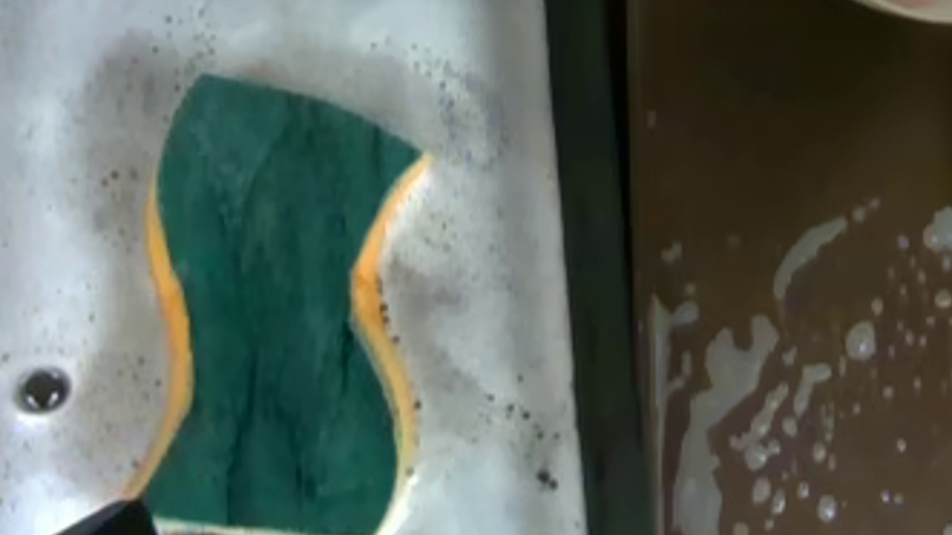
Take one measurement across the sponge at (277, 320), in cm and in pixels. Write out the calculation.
Physical size ≈ 11.0 cm
Edge pixels: (263, 526), (294, 96)
Size in pixels = √((294 - 263)² + (526 - 96)²) = 431 px
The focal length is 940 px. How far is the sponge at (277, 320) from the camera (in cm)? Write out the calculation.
Depth = focal length × physical size / size in pixels = 940 × 11.0 / 431 = 24.0 cm
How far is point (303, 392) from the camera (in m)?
0.239
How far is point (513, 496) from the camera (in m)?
0.281
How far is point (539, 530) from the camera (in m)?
0.281
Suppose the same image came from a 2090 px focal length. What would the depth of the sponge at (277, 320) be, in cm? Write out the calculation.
Depth = focal length × physical size / size in pixels = 2090 × 11.0 / 431 = 53.3 cm
